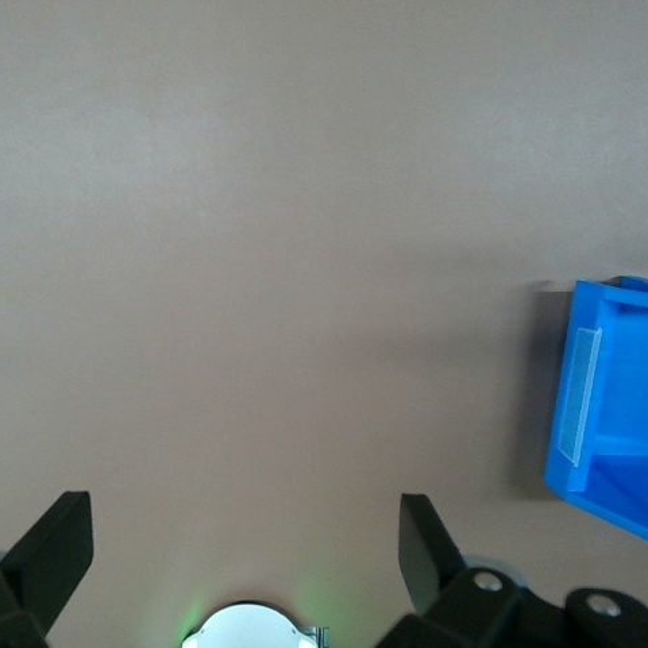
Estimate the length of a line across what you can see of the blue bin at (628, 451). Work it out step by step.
Real size ≈ 26.6 cm
Edges: (626, 277), (626, 528)
Size in pixels = 528 - 277 = 251 px
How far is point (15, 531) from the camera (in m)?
0.70
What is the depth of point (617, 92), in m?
0.54
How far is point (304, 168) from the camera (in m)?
0.57
